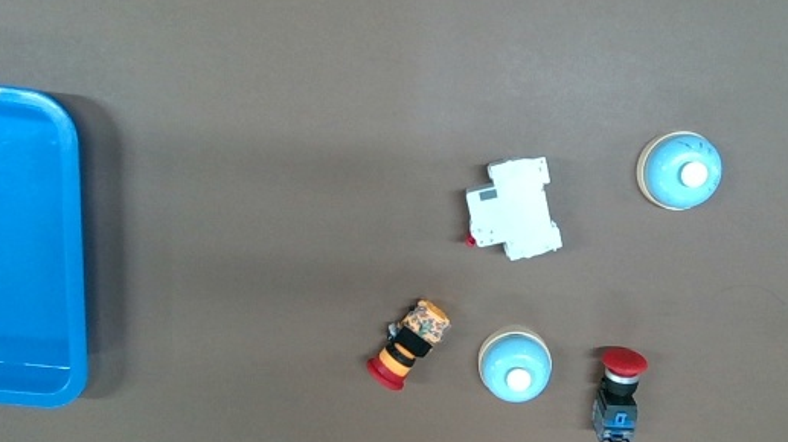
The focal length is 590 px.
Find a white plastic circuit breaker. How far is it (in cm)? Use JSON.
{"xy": [506, 209], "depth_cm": 46.1}
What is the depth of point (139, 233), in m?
0.496
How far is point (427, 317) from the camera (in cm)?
49.0
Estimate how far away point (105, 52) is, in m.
0.461
